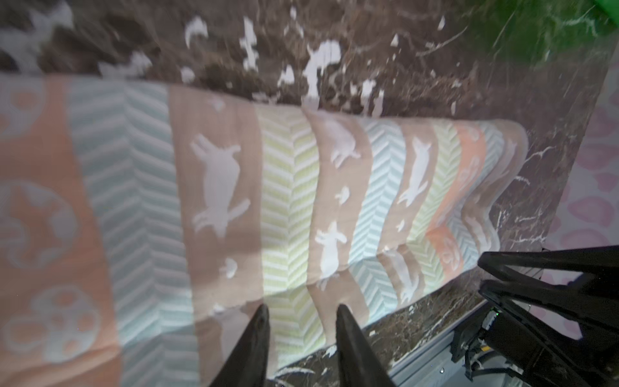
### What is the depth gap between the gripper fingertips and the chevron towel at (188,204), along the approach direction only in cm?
1.9 centimeters

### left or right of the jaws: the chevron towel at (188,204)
Left

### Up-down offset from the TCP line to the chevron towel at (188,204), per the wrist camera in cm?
4.2 centimeters up

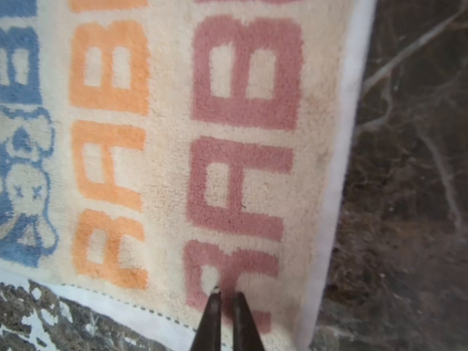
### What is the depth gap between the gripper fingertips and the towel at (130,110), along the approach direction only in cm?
3.7 centimeters

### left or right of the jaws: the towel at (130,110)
Left

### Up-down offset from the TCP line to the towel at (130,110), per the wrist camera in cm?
6.6 centimeters up

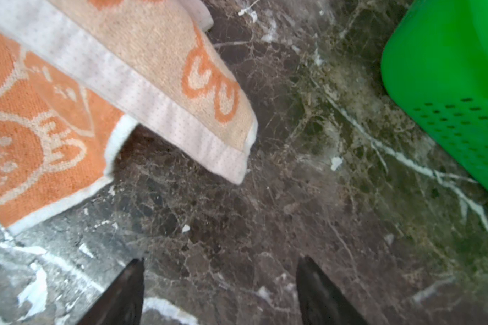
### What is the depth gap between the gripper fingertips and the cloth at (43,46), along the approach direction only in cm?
2.3 centimeters

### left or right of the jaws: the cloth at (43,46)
Left

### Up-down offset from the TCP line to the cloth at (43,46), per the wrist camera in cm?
7.6 centimeters up

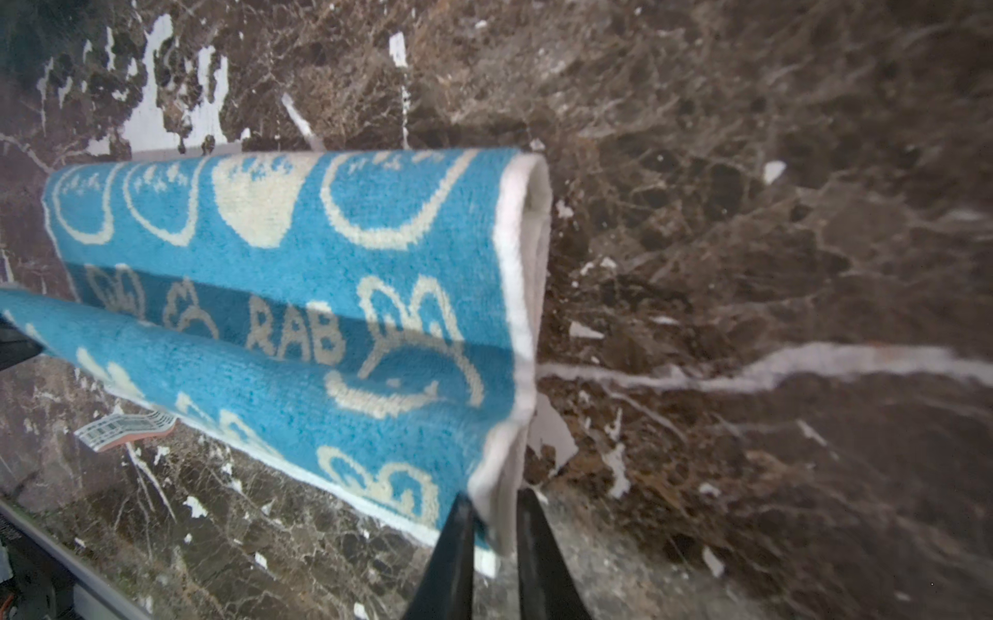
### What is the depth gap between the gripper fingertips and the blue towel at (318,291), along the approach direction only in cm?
4.7 centimeters

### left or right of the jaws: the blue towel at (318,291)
Left

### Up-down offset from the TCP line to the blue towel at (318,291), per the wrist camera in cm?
4.0 centimeters up

